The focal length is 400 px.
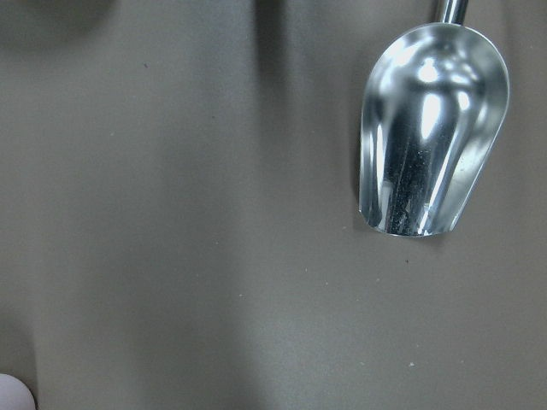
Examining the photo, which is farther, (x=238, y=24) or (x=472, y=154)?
(x=238, y=24)

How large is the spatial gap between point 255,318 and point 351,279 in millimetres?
80

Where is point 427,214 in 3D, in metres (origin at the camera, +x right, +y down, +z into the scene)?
(0.112, 0.008, 0.289)

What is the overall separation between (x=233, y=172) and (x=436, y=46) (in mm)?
167

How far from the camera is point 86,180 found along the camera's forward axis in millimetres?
303

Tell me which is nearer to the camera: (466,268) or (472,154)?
(472,154)

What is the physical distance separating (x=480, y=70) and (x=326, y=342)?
224 millimetres

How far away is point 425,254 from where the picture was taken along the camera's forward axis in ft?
1.004

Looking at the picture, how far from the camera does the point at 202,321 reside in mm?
304

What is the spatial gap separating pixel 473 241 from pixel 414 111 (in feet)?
0.372

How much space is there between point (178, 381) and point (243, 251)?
0.112m

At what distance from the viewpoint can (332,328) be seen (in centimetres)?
30.5

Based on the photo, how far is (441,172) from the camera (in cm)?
28.2

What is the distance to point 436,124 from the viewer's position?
10.85 inches

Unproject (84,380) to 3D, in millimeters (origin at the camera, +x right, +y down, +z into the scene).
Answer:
(-147, 136, 304)

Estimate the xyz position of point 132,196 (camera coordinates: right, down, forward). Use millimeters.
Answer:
(-109, -6, 303)

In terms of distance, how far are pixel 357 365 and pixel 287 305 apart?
0.071 meters

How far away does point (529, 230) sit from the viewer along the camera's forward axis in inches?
12.08

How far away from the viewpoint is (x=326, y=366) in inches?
12.02

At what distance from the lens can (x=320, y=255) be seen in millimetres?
305
